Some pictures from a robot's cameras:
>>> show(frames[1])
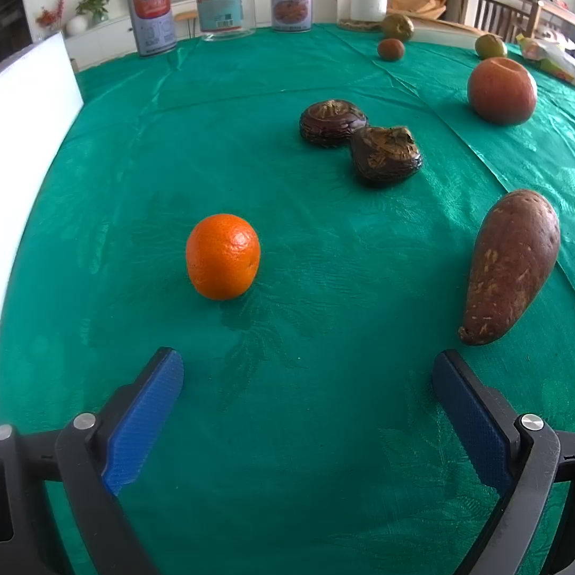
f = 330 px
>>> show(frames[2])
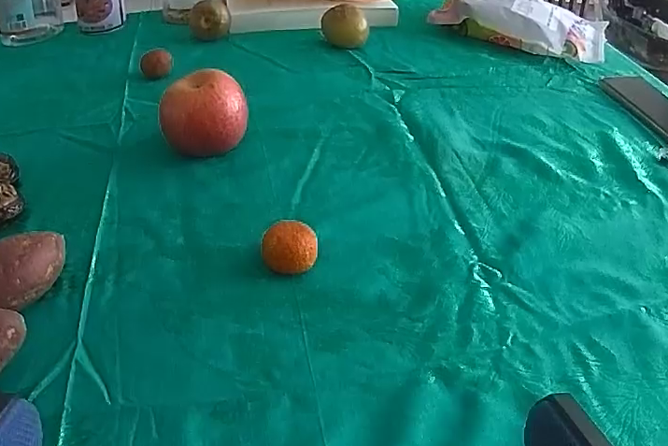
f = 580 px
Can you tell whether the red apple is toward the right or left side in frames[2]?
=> Left.
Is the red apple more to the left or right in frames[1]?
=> Right.
